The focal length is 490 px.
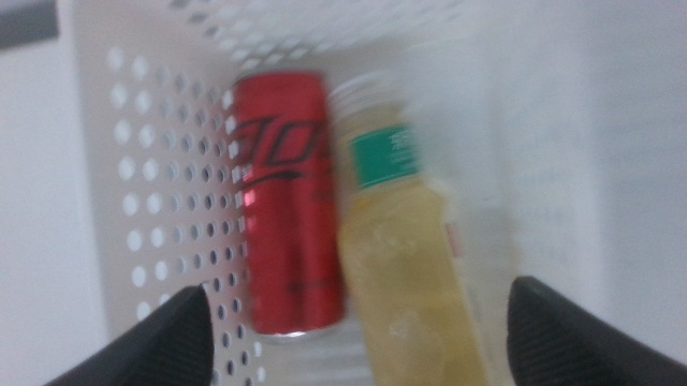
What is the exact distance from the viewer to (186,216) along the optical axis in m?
0.247

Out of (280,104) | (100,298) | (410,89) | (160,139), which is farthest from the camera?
(410,89)

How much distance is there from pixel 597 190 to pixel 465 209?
7.5 centimetres

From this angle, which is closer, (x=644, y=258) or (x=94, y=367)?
(x=94, y=367)

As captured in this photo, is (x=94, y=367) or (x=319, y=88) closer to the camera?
(x=94, y=367)

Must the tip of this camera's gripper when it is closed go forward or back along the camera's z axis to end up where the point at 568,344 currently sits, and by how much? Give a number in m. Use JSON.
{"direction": "back", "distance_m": 0.028}

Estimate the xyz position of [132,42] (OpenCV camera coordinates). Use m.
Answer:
(-0.092, -0.066, 0.213)

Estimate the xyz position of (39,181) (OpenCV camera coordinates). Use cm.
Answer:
(-21.2, -0.8, 34.1)

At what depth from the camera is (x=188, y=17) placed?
0.238 metres

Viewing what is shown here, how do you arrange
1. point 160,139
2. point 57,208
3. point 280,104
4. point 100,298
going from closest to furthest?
point 100,298, point 160,139, point 280,104, point 57,208

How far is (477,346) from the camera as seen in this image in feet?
0.737

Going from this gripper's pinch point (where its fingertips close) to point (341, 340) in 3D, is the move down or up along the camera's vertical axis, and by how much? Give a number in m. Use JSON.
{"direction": "down", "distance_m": 0.061}

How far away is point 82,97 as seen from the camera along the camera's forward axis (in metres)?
0.186

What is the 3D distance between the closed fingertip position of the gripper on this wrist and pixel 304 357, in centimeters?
20.5

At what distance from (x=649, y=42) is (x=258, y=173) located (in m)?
0.231

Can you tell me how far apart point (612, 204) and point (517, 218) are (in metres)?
0.052

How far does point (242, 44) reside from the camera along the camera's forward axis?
0.269m

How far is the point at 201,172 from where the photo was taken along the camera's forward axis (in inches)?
10.41

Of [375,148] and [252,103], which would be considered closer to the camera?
[375,148]

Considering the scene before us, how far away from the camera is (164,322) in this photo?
0.315ft

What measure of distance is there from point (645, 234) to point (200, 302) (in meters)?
0.260

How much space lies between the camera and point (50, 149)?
1.110ft

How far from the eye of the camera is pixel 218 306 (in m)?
0.265

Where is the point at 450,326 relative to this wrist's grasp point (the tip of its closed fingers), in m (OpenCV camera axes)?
(0.045, 0.030, 0.104)

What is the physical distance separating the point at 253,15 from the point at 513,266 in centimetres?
20.0

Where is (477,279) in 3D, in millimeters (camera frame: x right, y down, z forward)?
(79, 51, 288)

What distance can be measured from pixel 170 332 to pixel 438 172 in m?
0.216
